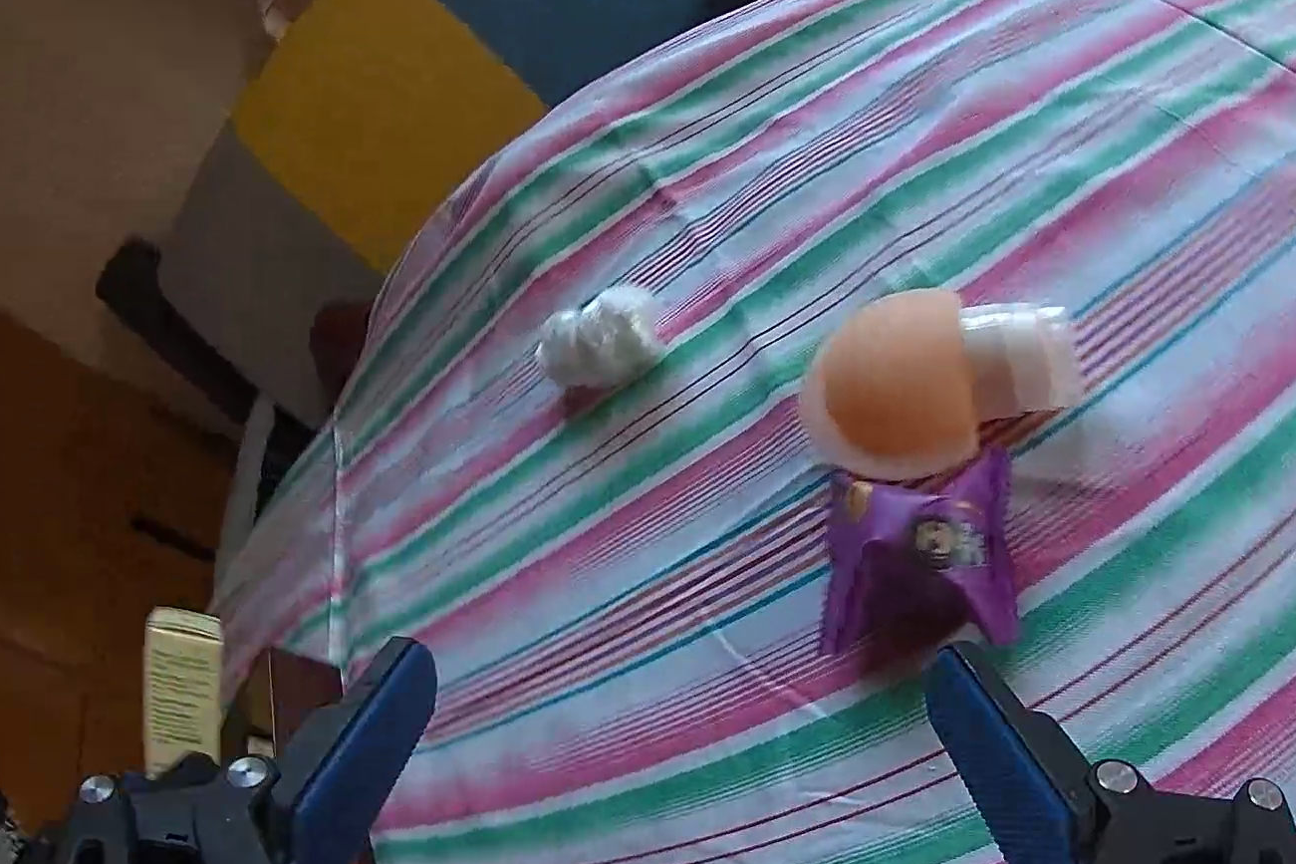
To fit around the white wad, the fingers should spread 4.4 cm.
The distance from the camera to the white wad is 27.4 cm.
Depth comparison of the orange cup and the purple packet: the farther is the orange cup.
